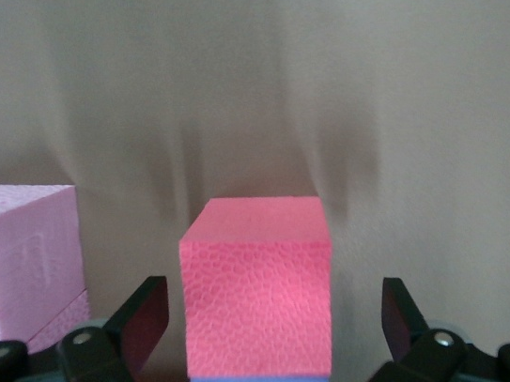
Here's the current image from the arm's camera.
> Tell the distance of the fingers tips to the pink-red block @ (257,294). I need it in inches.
1.1
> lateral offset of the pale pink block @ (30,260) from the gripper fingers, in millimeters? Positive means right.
-112
